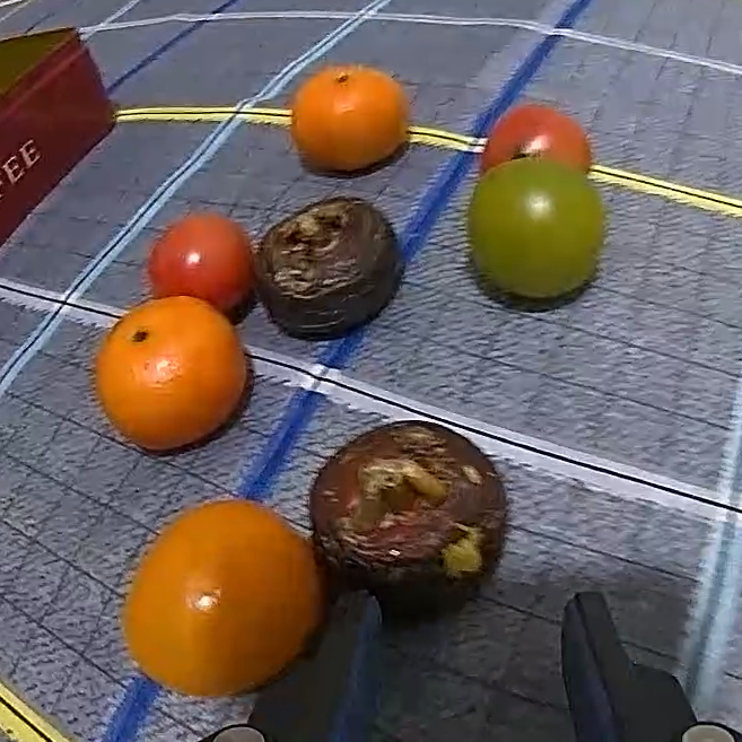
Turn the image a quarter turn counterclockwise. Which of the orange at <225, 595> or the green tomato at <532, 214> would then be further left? the green tomato
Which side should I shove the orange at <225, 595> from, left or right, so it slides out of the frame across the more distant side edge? left
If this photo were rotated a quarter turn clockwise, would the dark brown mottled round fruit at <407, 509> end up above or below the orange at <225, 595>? below
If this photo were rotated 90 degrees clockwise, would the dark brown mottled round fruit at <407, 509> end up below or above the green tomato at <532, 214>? above
